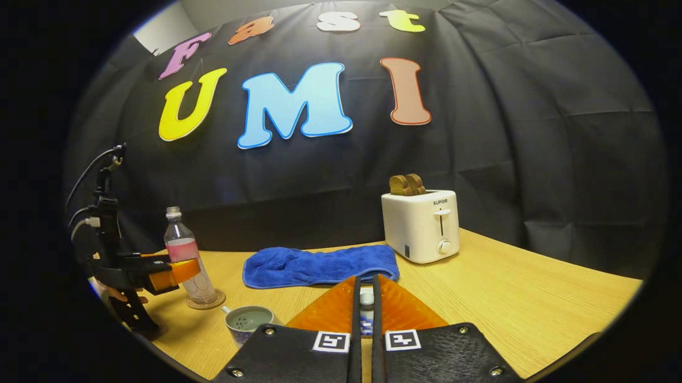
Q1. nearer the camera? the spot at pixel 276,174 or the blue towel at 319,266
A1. The blue towel at 319,266 is the nearer one.

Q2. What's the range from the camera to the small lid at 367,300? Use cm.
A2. Estimated at 10.5 centimeters.

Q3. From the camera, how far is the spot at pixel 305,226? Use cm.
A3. Maybe 64.3 centimeters.

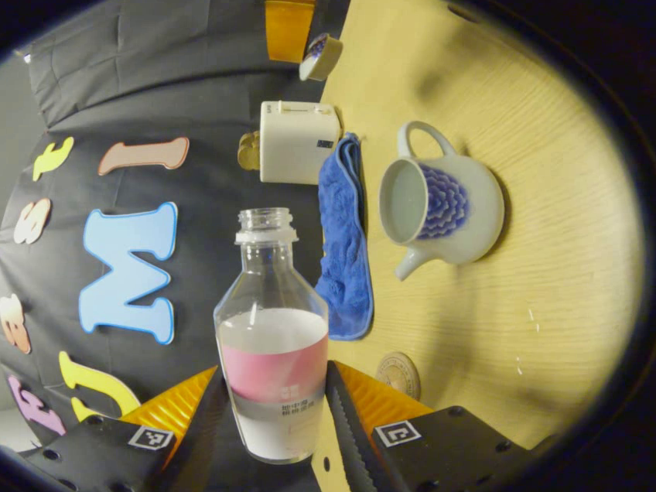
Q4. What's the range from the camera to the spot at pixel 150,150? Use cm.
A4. Estimated at 45.6 centimeters.

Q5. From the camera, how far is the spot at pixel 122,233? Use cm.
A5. Maybe 42.7 centimeters.

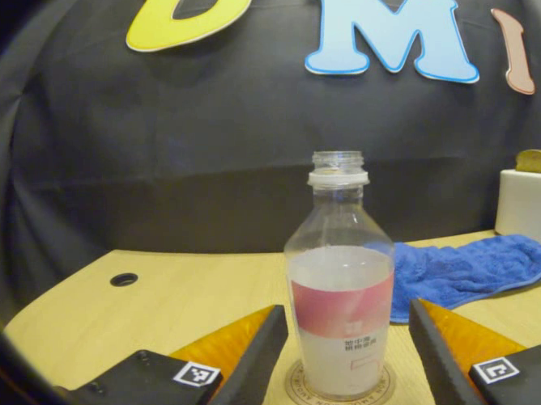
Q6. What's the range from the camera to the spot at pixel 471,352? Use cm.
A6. Estimated at 6.0 centimeters.

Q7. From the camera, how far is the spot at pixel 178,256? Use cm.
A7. Maybe 54.0 centimeters.

